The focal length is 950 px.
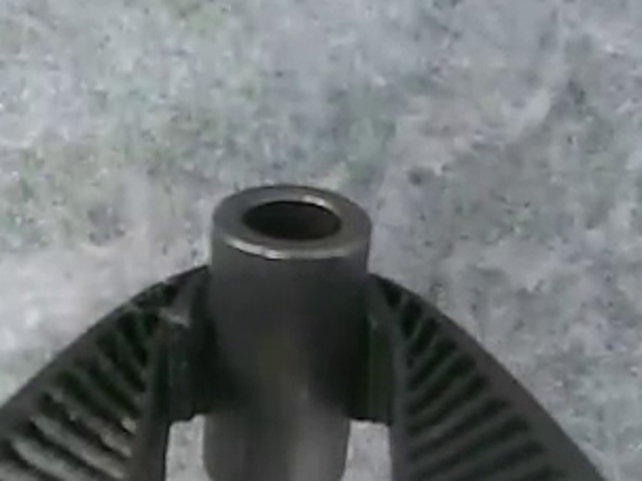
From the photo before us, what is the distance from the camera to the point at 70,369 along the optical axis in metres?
0.107

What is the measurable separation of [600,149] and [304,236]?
53mm

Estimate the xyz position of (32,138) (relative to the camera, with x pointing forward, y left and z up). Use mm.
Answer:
(144, 43, 15)

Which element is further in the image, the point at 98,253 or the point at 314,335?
the point at 98,253

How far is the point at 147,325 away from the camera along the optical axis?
0.380 feet

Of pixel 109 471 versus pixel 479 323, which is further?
pixel 479 323

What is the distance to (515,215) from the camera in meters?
0.149

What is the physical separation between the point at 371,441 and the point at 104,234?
0.170 feet

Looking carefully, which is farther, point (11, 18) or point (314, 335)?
point (11, 18)

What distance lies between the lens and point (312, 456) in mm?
123

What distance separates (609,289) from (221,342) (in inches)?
2.60

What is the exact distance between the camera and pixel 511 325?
15.0cm

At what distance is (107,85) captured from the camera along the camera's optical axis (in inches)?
5.67

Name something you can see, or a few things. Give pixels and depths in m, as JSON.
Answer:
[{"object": "black sleeve", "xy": [287, 337], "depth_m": 0.114}]

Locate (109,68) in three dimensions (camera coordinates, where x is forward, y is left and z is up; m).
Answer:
(0.144, 0.032, 0.026)

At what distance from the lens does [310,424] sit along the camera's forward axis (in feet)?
0.395

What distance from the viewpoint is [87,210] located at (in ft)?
0.479
